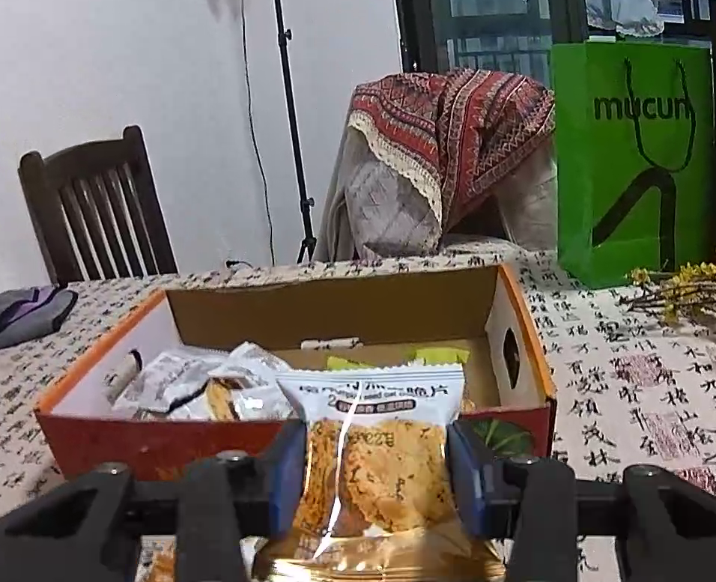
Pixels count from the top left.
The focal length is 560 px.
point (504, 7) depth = 1.88 m
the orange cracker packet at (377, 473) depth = 0.12 m
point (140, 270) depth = 1.24 m
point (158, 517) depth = 0.09 m
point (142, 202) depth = 1.26 m
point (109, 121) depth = 1.19 m
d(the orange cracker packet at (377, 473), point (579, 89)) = 0.52 m
